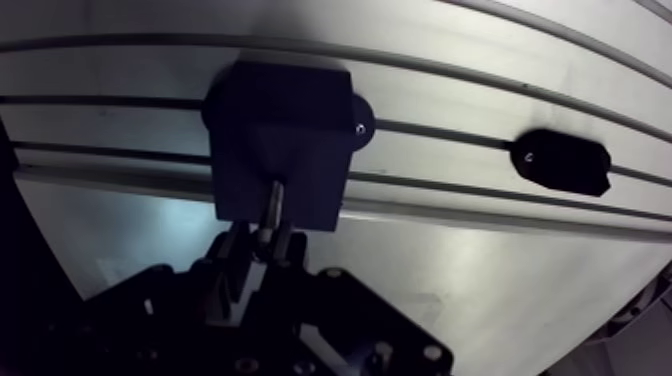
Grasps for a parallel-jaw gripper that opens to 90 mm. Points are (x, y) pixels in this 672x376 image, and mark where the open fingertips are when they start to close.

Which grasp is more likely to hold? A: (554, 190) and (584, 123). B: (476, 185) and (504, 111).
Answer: A

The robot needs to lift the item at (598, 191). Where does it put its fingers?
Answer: [[551, 192], [587, 121]]

